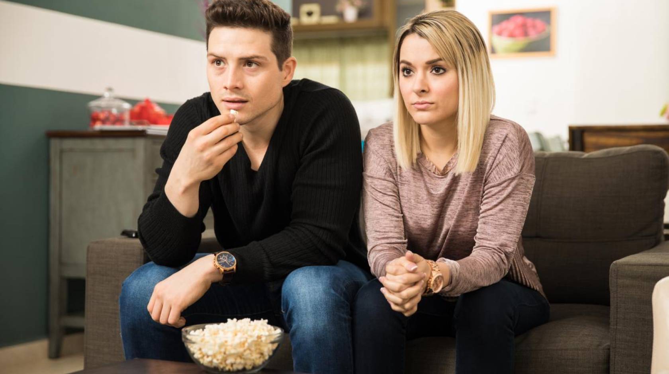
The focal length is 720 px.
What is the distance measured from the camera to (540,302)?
166 centimetres

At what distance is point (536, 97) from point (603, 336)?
5536 mm

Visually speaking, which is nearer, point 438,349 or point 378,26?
point 438,349

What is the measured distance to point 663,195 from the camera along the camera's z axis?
6.69ft

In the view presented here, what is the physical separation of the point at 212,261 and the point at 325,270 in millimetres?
247

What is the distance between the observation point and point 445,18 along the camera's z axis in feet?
5.38

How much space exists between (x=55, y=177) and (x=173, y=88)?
0.93 m

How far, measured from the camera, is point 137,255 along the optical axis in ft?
6.12

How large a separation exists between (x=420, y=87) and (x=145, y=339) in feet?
2.74

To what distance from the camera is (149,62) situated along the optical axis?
354 cm

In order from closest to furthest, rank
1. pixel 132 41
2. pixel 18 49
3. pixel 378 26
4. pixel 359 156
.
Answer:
pixel 359 156
pixel 18 49
pixel 132 41
pixel 378 26

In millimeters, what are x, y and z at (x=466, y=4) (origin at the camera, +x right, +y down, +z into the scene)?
(1319, -1814, 7176)

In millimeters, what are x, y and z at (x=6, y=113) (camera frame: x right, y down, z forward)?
(-1274, -287, 2803)

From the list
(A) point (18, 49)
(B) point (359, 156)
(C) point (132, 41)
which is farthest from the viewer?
(C) point (132, 41)

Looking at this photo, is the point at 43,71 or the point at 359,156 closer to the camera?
the point at 359,156

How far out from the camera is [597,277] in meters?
2.04

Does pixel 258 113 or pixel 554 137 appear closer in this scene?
pixel 258 113

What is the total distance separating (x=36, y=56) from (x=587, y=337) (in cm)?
237

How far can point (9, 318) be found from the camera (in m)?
2.85

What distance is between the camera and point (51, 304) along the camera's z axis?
9.80 ft

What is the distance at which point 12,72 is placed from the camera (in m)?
2.81

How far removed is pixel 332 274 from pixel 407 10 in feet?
23.5

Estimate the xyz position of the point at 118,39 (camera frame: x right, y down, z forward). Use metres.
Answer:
(-1.00, -0.68, 3.34)
